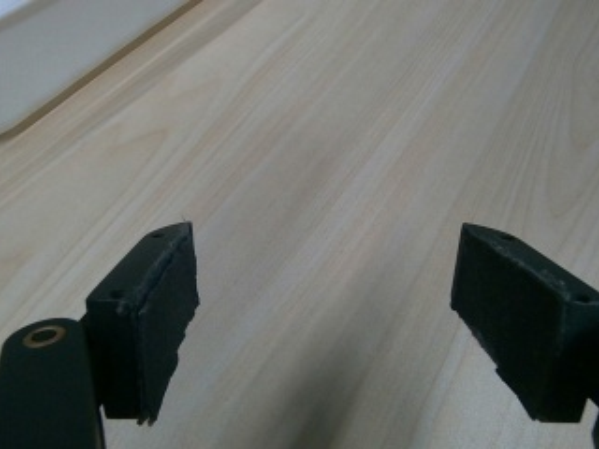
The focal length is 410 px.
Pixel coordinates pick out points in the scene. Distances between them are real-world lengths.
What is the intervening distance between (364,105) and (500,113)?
2.62 inches

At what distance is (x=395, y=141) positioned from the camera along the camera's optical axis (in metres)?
0.190

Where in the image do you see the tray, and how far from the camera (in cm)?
(8, 57), 16.0 cm

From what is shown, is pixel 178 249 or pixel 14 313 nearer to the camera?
pixel 178 249

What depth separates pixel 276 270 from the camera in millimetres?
159

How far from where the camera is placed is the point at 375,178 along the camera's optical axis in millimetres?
180

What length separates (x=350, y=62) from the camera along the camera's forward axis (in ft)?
0.710

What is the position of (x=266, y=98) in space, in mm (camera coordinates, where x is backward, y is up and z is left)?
(-203, 63, 17)

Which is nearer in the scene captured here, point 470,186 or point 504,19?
point 470,186

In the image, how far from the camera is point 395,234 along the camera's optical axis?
0.167 meters

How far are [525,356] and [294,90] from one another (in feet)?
0.540

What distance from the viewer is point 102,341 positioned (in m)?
0.067

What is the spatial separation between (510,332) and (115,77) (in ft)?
0.694

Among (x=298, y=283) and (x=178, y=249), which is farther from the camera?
(x=298, y=283)

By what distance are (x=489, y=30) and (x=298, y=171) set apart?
0.145 m

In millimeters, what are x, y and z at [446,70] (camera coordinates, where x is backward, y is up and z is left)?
(-214, 81, -77)

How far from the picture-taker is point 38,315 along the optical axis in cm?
14.8

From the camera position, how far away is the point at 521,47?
0.732 ft
